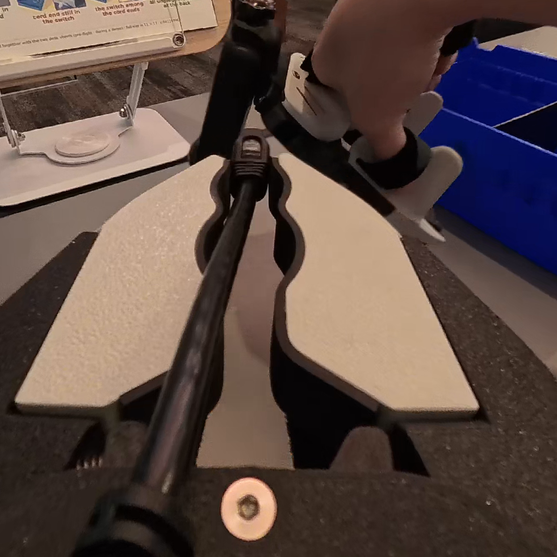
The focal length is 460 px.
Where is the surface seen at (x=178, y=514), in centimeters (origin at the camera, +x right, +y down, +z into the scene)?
(-1.1, 2.4, 5.4)

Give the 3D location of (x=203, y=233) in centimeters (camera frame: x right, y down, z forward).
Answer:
(-1.6, -1.1, 9.5)

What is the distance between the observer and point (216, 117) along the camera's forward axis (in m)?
0.255

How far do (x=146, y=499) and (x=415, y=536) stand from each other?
2.8 centimetres

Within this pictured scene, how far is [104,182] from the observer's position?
0.474m

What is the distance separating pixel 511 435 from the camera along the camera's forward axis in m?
0.068

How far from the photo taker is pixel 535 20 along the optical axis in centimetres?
16.0

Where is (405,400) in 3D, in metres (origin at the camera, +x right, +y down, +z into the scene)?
(0.018, 0.016, 0.071)

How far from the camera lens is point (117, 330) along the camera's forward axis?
0.076 m

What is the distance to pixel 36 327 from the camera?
75 millimetres

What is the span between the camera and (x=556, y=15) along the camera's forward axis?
15.2 cm

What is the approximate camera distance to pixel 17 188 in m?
0.454

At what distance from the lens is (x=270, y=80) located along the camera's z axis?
0.775ft
